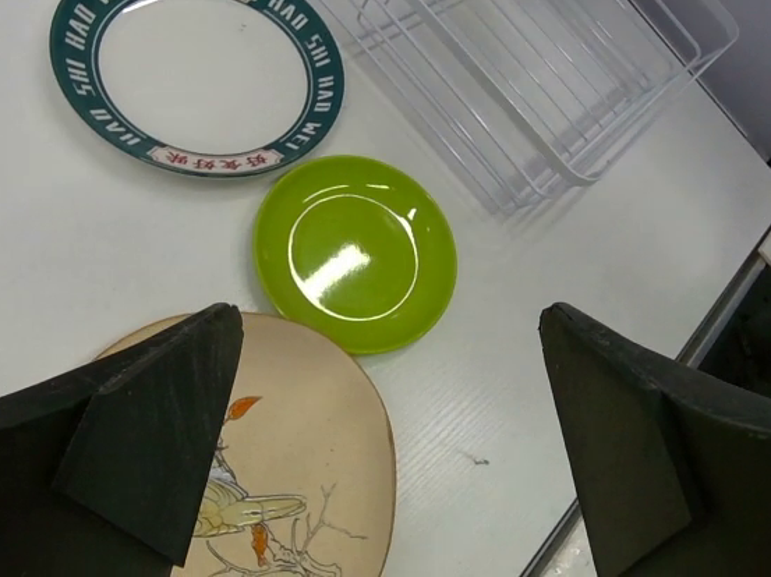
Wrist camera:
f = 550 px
If the gripper were to line up with the bird plate at (x=299, y=501), would it shift left or right?
Answer: left
side-to-side offset of the green plate at (x=354, y=245) from fingertips
Measure in cm.
Answer: 3.6 left
how far forward must the claw go to be level with the green plate at (x=354, y=245)
Measure in cm.
Answer: 17.4
